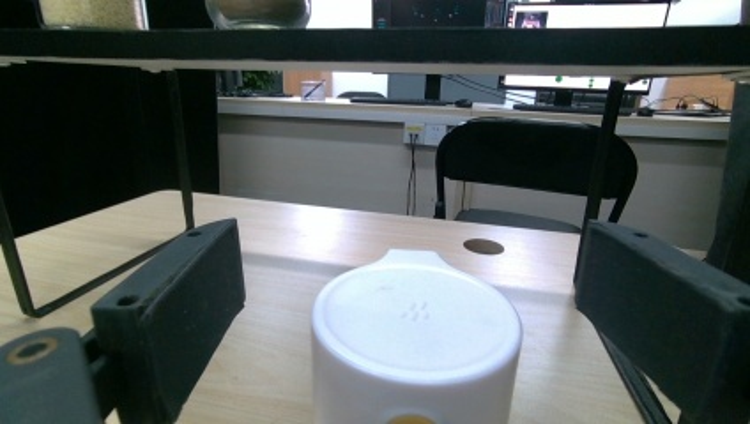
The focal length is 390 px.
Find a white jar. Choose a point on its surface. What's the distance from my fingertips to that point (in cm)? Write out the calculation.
Where the fingertips would meet: pixel (404, 232), depth ≈ 11.2 cm
White jar: pixel (416, 348), depth ≈ 9.4 cm
Ahead = object depth - fingertip depth = 9.4 - 11.2 = -1.8 cm
Right of the fingertips ≈ 0.2 cm
Down from the fingertips ≈ 2.7 cm
Distance = √(ahead² + right² + down²) = √((-1.8)² + 0.2² + 2.7²) = 3.3 cm
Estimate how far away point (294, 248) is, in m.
0.46
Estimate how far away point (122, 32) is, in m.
0.21
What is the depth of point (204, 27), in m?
1.34
